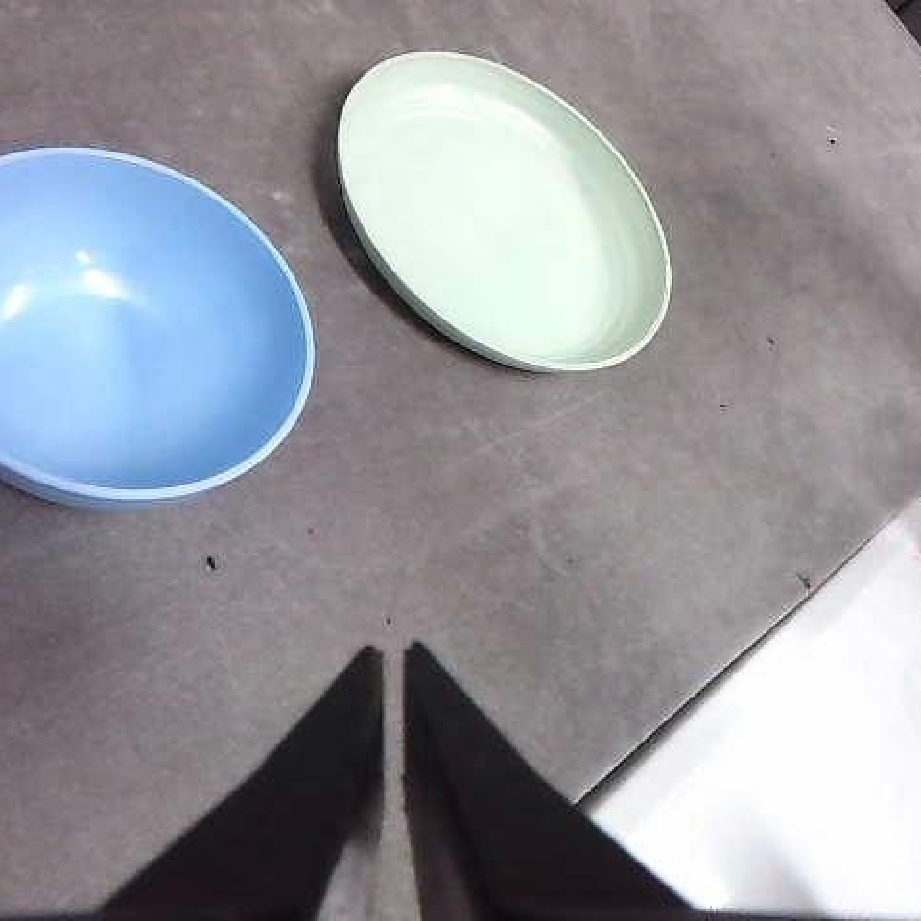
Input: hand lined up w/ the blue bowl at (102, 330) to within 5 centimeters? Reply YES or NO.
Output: NO
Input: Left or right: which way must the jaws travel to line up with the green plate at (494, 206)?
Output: right
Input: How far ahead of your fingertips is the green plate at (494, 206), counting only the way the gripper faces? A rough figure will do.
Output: 40 centimeters
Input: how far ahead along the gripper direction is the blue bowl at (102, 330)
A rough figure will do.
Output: 23 centimeters
